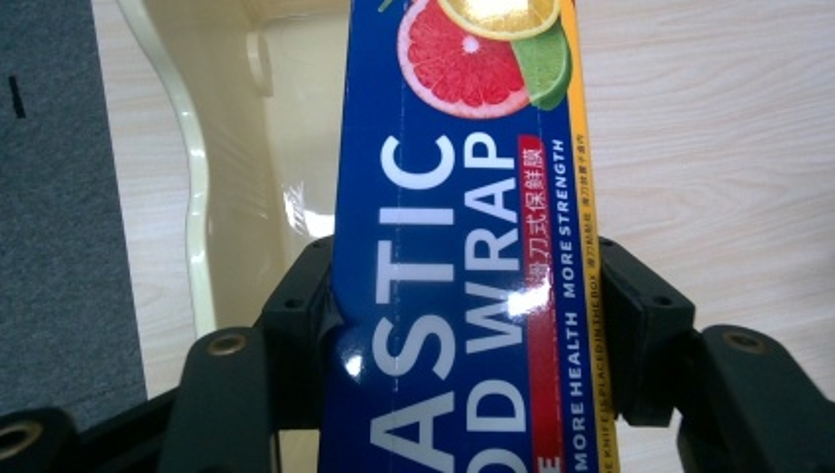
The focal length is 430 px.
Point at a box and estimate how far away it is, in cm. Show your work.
Position in the image: (457, 286)
Edges: (333, 236), (597, 236)
Size in the image = 597 − 333 = 264 px
Physical size ≈ 5.4 cm
Distance from the camera = focal length × physical size / size in the image = 430 × 5.4 / 264 = 8.8 cm
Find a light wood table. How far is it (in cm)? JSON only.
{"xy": [709, 148], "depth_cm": 41.6}
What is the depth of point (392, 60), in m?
0.098
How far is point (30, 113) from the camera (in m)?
1.016
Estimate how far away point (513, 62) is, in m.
0.099
